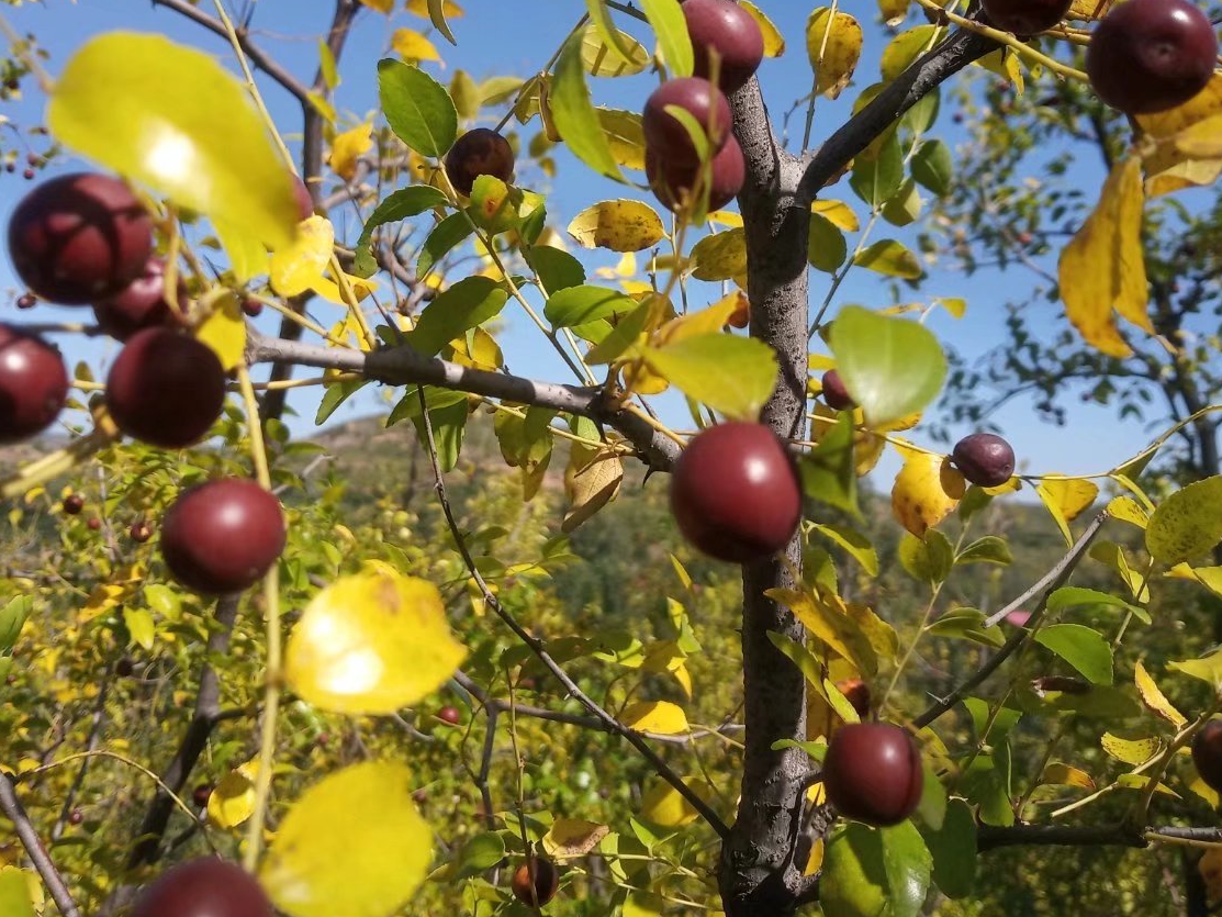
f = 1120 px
Q: Please tell me whether the ripe jujube @ (201, 907) or the tree branch @ (477, 384) is farther from the camera.
A: I'd go with the tree branch.
